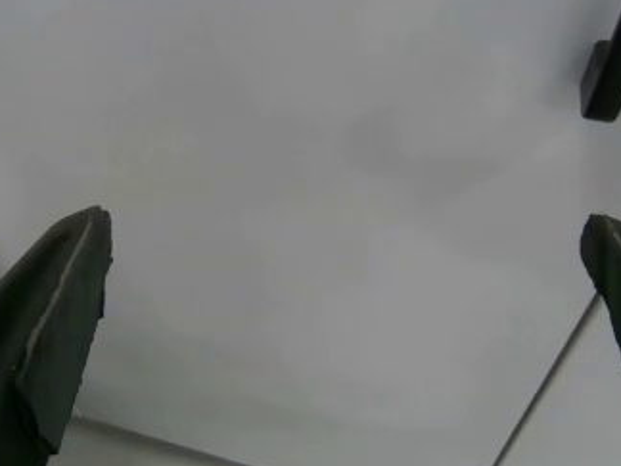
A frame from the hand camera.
Q1. Can you tell if point <223, 233> is more than 0.6 m away from the camera? (yes/no)
A1. no

Q2. What's the camera depth reading for point <165, 94> in metres?
A2. roughly 0.303 m

Q3. Distance of point <434, 365> from the lens in metres?
A3. roughly 0.415 m

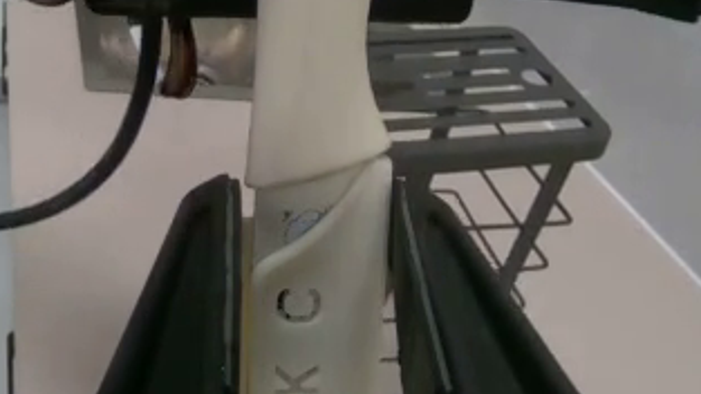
Q4. Can you tell if point <171, 173> is more than 0.98 m away from the camera? (yes/no)
A4. no

Q5. What's the camera depth reading for point <673, 213> in metres?
A5. roughly 0.722 m

Q6. Distance of point <323, 209> from the lens in metres?
A6. roughly 0.110 m

